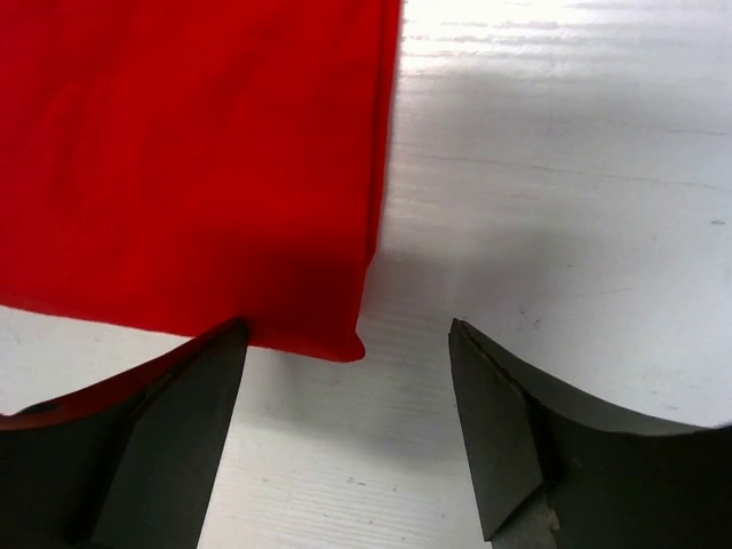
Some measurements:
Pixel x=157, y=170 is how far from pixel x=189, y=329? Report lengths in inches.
2.3 in
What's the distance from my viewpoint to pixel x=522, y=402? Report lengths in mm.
84 mm
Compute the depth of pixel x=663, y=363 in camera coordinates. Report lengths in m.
0.144 m
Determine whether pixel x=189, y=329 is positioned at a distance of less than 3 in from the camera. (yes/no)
No
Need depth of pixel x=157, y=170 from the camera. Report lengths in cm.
14.4 cm
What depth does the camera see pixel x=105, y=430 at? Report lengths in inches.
2.8 in
